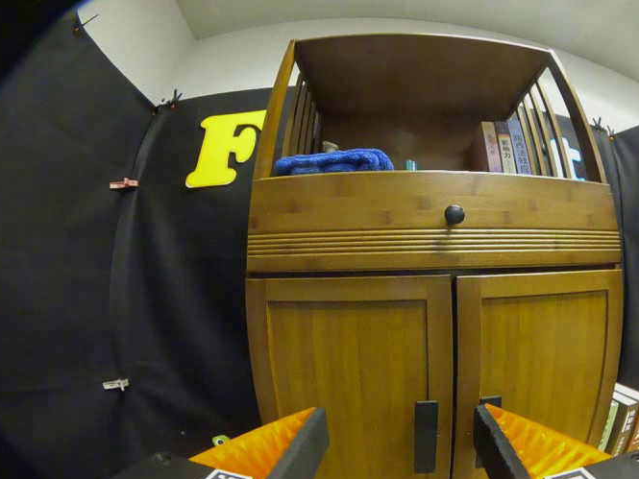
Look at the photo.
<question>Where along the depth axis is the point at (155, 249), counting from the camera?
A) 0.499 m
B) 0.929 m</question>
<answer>B</answer>
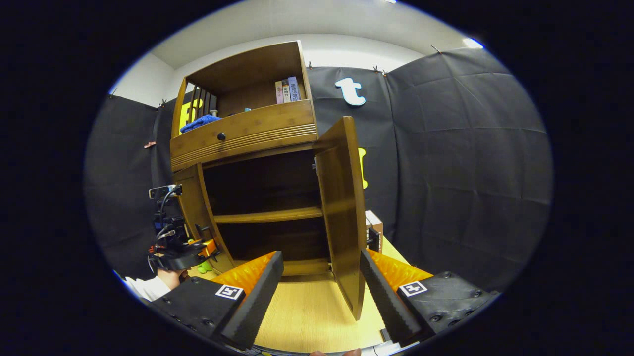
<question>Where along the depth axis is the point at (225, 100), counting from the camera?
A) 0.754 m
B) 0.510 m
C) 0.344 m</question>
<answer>A</answer>
